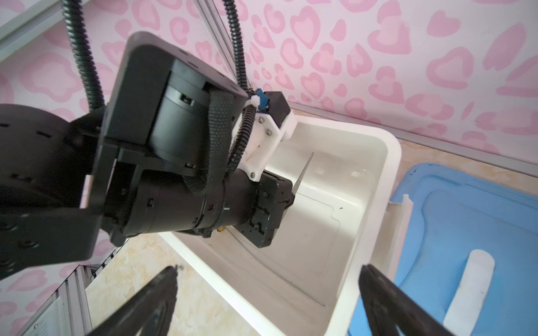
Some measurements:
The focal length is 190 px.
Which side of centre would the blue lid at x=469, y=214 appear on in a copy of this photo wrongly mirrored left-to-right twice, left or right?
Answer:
right
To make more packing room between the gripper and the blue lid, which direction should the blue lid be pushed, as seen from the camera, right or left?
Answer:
right
